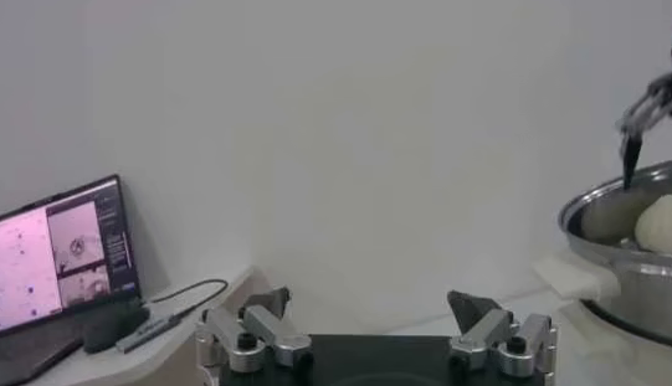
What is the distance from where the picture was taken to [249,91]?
2.657 ft

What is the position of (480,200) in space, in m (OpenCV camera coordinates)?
(0.262, 0.014, 0.734)

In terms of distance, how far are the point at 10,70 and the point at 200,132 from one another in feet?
1.523

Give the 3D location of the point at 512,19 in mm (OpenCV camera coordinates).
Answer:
(302, -296, 690)

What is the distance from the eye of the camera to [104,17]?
2.829 feet

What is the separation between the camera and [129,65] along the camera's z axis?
86.1 cm

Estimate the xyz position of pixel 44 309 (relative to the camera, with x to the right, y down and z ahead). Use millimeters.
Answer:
(-607, 243, 866)

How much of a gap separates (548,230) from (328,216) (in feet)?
1.324

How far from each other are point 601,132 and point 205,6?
76.4 centimetres

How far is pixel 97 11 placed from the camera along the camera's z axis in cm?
86.4

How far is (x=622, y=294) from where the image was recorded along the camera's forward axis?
0.320m

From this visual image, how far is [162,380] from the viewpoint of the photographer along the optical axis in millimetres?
925

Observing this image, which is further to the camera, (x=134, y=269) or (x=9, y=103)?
(x=9, y=103)

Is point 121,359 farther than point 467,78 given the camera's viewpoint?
No

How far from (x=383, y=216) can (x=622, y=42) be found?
49.7cm

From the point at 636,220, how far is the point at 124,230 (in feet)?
2.903

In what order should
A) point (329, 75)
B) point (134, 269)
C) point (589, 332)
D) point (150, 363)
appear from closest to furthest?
point (589, 332) → point (150, 363) → point (329, 75) → point (134, 269)

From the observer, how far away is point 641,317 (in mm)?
311

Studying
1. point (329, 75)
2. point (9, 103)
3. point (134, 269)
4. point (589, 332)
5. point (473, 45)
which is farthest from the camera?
point (9, 103)

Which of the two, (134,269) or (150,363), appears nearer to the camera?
(150,363)

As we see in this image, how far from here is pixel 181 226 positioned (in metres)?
0.872

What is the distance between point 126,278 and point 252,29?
21.83 inches

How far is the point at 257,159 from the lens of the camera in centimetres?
82.0
